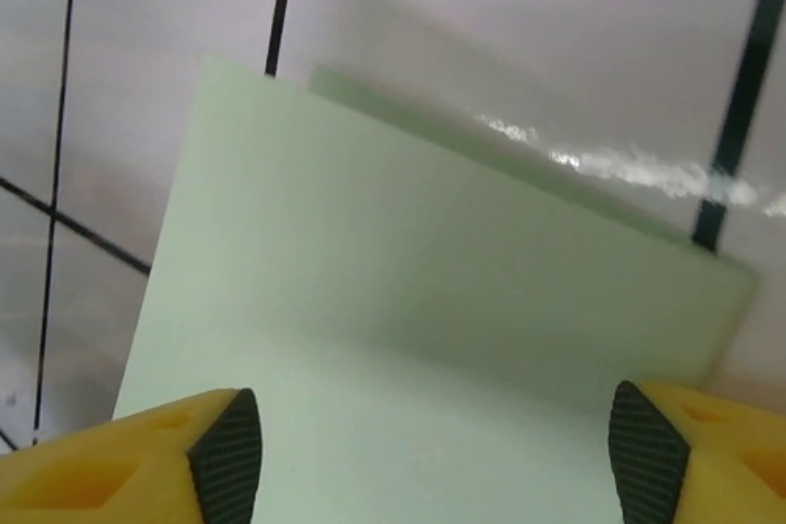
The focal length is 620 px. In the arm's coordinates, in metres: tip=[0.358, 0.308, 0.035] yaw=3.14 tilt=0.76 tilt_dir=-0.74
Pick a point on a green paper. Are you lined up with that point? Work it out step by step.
Green paper: pixel (433, 323)
Where the gripper would land if lowered vertically: (504, 383)
Gap right in the picture ~ -0.014 m
Gap up in the picture ~ 0.009 m
Picture right, in the arm's axes = (cos(yaw), sin(yaw)) = (cos(3.14), sin(3.14)) = (-1.000, 0.002)
Picture up, in the arm's axes = (-sin(yaw), cos(yaw)) = (-0.002, -1.000)
Move = gap right * picture right + gap up * picture up = -0.014 * (-1.000, 0.002) + 0.009 * (-0.002, -1.000) = (0.014, -0.009) m
Goal = tip + move = (0.358, 0.308) + (0.014, -0.009) = (0.372, 0.299) m
Length of the move = sqrt(0.014**2 + (-0.009)**2) = 0.017 m
Lined up (within 0.02 m)? 0.017 < 0.02, so yes
